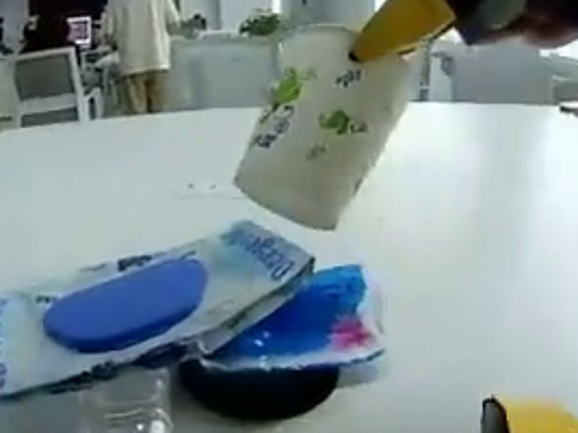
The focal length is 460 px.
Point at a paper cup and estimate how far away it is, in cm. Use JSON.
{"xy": [334, 109], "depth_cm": 19.0}
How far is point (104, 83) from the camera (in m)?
2.908
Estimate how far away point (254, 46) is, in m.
1.746
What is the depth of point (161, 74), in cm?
279.7
